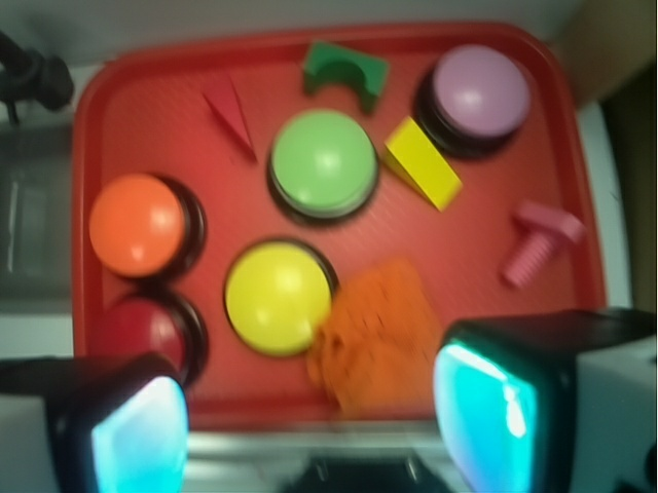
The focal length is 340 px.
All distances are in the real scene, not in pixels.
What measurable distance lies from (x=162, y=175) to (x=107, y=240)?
71mm

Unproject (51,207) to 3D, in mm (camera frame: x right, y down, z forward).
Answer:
(-243, -41, 300)

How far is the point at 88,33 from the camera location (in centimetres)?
26.0

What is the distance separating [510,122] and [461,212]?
75 millimetres

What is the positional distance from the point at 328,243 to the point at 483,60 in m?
0.187

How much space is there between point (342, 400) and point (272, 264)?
10.9 centimetres

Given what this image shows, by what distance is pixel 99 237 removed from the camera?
24.5cm

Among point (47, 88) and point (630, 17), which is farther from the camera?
point (47, 88)

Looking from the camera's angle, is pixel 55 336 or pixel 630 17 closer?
pixel 630 17

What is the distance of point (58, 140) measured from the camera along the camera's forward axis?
30.5 cm

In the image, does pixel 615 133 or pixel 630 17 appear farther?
pixel 615 133

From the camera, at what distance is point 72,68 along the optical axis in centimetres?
29.4

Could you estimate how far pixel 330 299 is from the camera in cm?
25.1

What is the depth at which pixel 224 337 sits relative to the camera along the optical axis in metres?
0.271

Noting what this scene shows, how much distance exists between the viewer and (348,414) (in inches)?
9.53

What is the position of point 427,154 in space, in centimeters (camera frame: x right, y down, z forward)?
(8.8, -7.4, 25.7)

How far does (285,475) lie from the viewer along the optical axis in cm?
24.9
